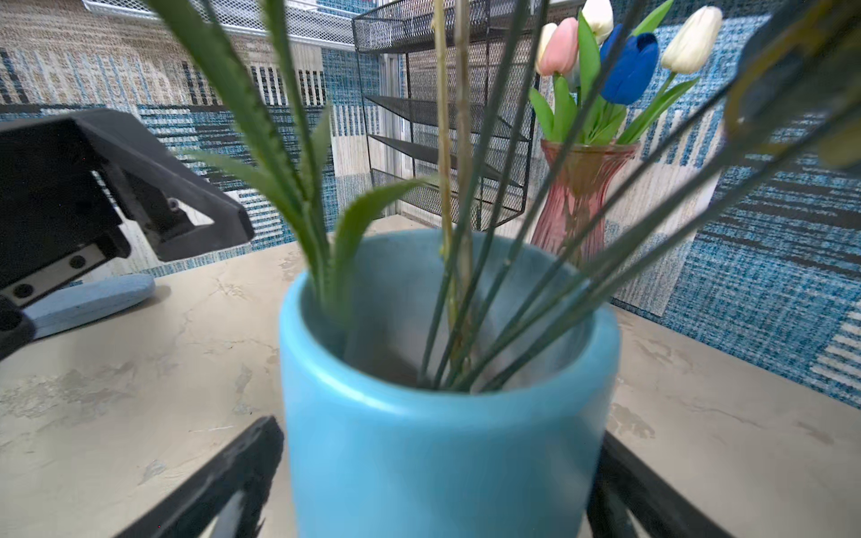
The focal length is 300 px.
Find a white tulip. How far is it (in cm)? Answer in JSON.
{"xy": [686, 54], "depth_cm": 25.5}
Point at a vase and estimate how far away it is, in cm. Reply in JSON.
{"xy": [593, 165], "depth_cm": 30.8}
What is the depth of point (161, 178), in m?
0.12
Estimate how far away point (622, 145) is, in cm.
29.5
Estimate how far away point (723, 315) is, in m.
0.39
